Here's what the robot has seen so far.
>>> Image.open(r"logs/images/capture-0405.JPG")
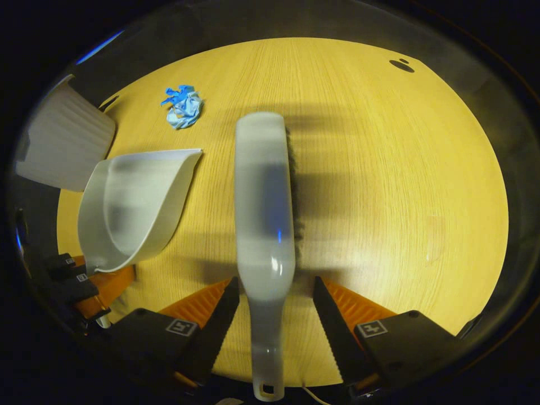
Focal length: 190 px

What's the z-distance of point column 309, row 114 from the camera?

183mm.

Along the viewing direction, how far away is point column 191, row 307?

87mm.

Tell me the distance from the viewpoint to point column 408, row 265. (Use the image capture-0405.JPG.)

127mm.

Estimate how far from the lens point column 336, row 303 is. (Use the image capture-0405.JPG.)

94mm.

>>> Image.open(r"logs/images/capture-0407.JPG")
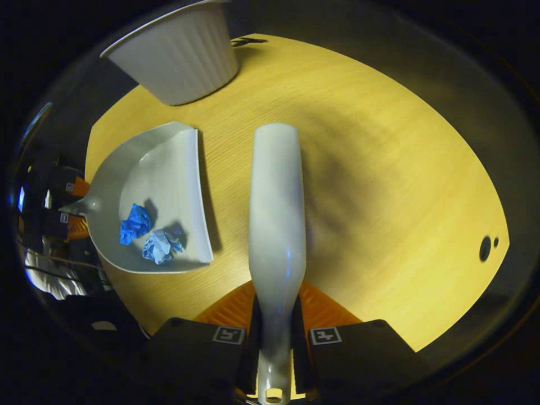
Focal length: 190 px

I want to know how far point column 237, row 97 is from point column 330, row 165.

172mm.

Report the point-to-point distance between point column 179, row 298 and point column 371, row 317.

277mm.

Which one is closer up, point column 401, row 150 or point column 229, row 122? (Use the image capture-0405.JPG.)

Point column 401, row 150.

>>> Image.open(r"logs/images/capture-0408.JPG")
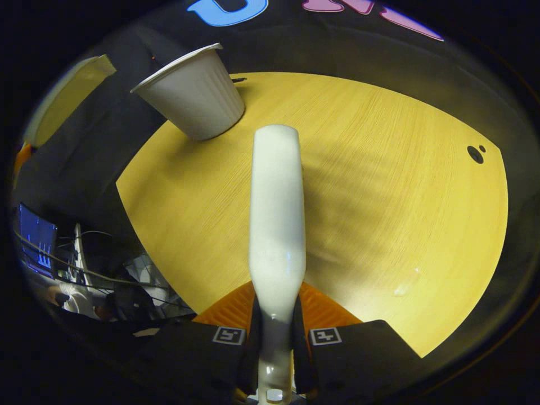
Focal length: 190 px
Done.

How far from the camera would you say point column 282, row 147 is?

111mm.

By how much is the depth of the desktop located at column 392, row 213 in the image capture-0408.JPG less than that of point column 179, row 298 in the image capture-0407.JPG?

52mm.

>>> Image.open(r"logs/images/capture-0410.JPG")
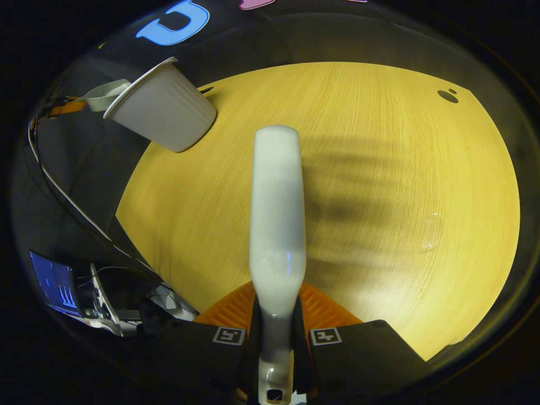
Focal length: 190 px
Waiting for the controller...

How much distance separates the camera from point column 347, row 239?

142mm.

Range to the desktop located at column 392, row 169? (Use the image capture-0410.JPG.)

141mm.

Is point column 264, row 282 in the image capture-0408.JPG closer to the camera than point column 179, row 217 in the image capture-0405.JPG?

Yep.

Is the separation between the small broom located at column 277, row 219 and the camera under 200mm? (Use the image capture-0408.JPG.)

Yep.

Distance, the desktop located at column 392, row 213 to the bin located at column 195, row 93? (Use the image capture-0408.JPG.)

282mm.

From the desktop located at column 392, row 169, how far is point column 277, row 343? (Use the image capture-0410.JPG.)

189mm.

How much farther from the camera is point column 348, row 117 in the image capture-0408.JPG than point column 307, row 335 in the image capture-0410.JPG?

138mm.

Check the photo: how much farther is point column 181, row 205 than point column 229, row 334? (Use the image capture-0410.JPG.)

167mm.

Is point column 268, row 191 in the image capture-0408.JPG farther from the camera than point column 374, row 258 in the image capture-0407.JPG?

Nope.

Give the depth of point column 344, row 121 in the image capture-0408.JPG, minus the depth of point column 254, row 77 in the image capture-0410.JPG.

-75mm.

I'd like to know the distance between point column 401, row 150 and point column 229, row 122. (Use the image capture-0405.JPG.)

208mm.

